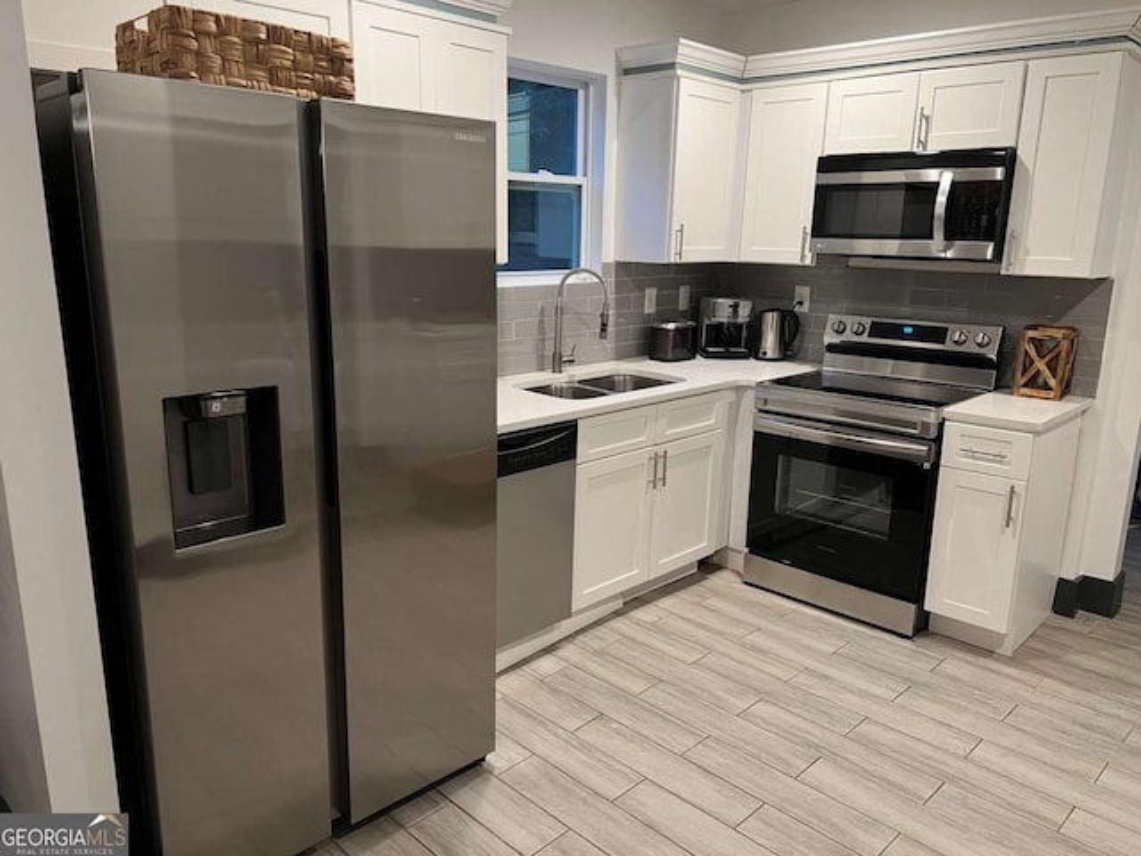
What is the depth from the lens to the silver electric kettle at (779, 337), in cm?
423.8
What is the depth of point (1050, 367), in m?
3.346
